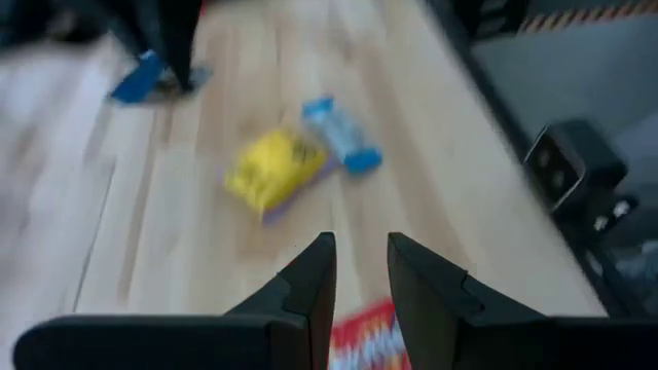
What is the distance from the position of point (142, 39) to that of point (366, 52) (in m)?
0.23

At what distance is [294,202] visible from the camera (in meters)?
0.28

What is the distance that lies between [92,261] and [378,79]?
31.0cm

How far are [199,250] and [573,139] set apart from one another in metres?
0.27

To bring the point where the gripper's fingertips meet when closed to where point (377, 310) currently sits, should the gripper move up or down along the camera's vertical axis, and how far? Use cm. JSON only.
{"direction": "down", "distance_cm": 6.0}

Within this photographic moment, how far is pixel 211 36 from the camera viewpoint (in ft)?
1.45

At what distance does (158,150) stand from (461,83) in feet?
1.01

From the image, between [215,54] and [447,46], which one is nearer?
[447,46]

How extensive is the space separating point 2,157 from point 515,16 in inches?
29.89

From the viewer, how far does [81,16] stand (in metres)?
0.21

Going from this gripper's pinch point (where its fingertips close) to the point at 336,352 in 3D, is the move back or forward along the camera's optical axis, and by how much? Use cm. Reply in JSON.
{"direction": "forward", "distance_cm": 9.3}

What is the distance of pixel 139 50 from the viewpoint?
0.21m

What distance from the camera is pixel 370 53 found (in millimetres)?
363

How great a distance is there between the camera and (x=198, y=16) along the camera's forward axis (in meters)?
0.24

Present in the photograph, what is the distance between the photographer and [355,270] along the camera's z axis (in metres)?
0.23

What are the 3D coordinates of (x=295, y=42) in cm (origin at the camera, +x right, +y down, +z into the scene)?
(-4.4, -17.5, 40.0)

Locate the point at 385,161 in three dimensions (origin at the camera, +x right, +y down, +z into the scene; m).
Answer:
(0.045, -0.022, 0.281)

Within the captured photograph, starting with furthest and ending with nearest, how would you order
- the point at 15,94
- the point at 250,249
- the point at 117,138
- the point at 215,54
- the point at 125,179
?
the point at 15,94 → the point at 215,54 → the point at 117,138 → the point at 125,179 → the point at 250,249

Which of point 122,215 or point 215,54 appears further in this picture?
point 215,54

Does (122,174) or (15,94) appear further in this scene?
(15,94)

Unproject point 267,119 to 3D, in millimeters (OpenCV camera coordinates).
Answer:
(-64, -69, 335)

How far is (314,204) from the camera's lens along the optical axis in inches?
10.67

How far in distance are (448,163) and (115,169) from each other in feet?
1.05

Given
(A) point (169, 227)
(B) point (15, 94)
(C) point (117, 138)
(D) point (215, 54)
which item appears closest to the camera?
(A) point (169, 227)

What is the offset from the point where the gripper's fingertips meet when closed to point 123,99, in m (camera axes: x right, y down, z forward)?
(-0.123, -0.067, 0.070)

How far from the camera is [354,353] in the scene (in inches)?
7.90

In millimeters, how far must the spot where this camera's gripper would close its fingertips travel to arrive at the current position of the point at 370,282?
129
